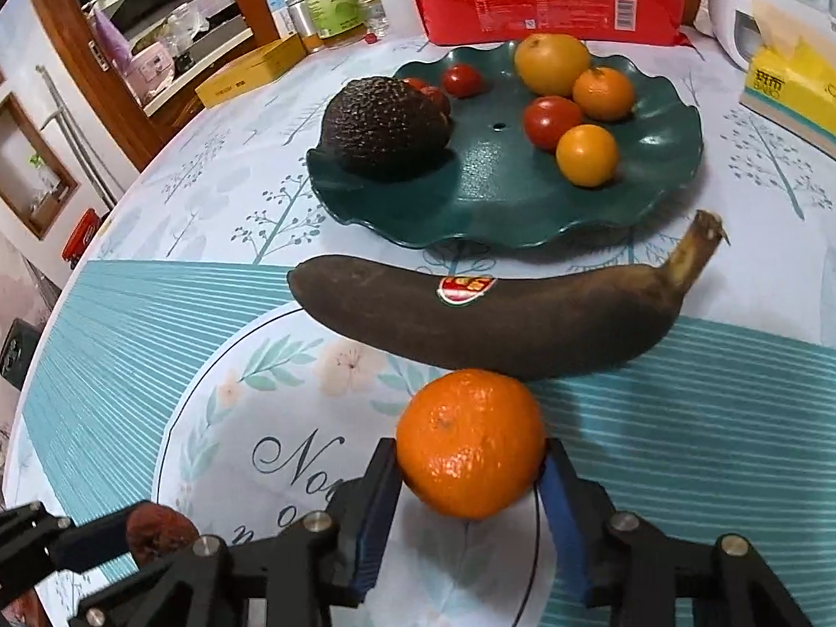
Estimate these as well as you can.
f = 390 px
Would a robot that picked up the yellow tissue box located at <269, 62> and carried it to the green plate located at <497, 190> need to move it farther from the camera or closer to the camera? closer
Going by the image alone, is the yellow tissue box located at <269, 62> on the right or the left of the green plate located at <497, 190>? left
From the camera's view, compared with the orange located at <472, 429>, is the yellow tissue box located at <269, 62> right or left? left
